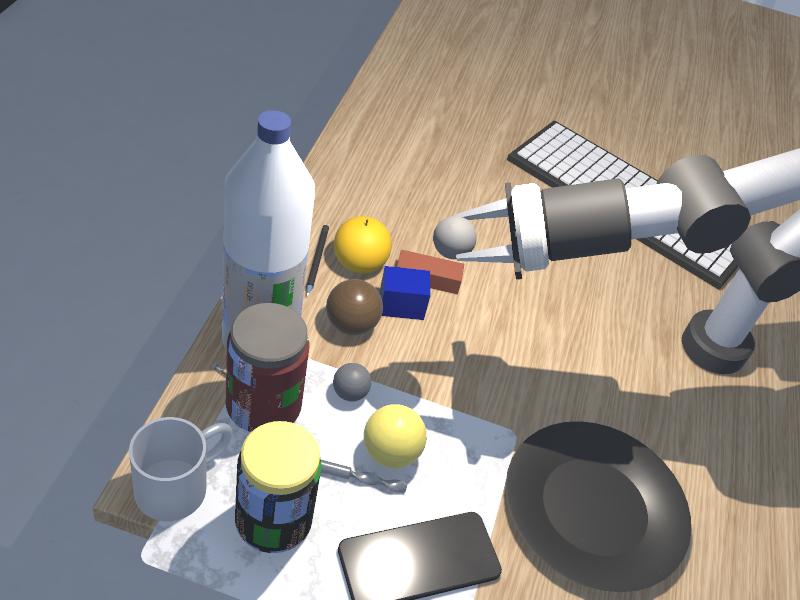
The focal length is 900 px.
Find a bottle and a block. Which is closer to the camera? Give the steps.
Bottle: pixel (266, 223), depth ≈ 86.0 cm
Block: pixel (405, 292), depth ≈ 107.1 cm
Compare the depths: 86.0 < 107.1
Closer to the camera: bottle
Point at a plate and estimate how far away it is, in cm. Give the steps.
Location: (598, 506)
Opposite edges: (526, 440), (671, 573)
Size in the image = sqrt((671 - 526)^2 + (573 - 440)^2) = 197 px
Actual size ≈ 19.9 cm
Depth = focal length * actual size / size in the image = 900 * 19.9 / 197 = 90.9 cm
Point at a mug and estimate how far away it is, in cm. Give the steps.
Location: (171, 458)
Opposite edges: (171, 520), (183, 419)
Size in the image = sqrt((183 - 171)^2 + (520 - 419)^2) = 102 px
Actual size ≈ 9.8 cm
Depth = focal length * actual size / size in the image = 900 * 9.8 / 102 = 86.5 cm
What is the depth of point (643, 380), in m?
1.10
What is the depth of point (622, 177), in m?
1.34
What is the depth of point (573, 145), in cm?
137.2
